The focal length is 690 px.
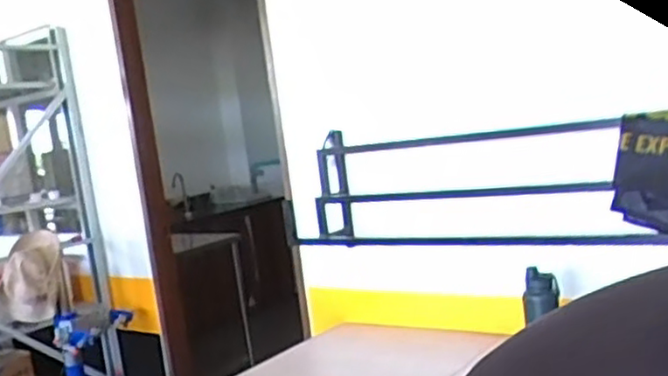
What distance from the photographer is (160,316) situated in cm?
284.7

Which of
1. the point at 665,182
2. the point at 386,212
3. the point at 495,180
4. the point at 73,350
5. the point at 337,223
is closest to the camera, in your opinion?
the point at 665,182

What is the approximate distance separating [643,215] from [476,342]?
584 mm

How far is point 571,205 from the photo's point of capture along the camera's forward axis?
1645 millimetres

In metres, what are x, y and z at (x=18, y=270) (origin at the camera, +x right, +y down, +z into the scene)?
(-1.133, 0.297, 2.488)

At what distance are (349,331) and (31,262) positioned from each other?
1.192m

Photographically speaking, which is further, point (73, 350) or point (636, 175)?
point (73, 350)

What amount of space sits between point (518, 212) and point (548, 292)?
8.20 inches

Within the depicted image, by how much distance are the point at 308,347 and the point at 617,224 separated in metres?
0.912

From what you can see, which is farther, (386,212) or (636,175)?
(386,212)

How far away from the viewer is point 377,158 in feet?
6.416

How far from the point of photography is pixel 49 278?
253.9 cm

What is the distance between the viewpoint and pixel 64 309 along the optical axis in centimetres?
274.2

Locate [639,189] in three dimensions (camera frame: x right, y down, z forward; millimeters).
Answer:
(704, 3, 1570)

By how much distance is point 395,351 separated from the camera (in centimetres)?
183.6

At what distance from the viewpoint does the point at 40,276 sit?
2.484 m

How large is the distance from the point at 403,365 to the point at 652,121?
2.727ft

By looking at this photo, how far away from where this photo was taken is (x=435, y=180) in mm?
1828

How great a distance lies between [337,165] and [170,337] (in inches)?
48.60

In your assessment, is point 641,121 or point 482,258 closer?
point 641,121

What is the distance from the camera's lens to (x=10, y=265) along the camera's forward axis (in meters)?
2.575

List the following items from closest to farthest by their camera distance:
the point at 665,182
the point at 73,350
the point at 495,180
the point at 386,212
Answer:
the point at 665,182 → the point at 495,180 → the point at 386,212 → the point at 73,350

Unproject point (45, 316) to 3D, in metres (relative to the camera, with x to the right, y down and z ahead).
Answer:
(-1.083, 0.484, 2.588)
